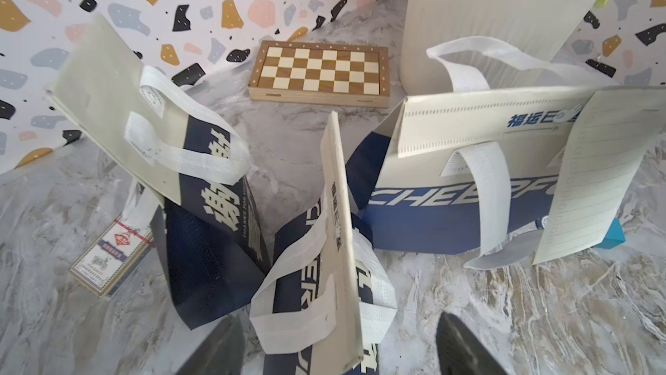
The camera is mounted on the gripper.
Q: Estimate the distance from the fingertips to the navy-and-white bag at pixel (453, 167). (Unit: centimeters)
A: 13.8
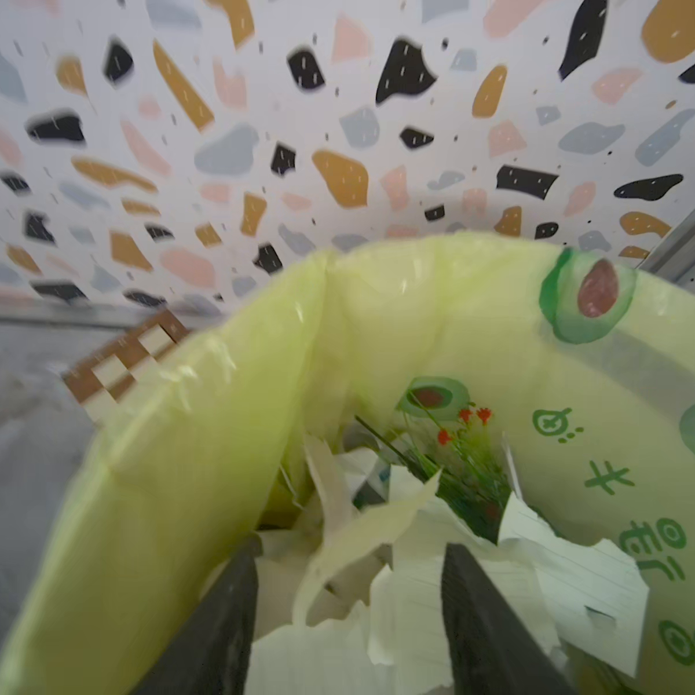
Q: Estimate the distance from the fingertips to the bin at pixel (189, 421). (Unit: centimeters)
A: 6.1
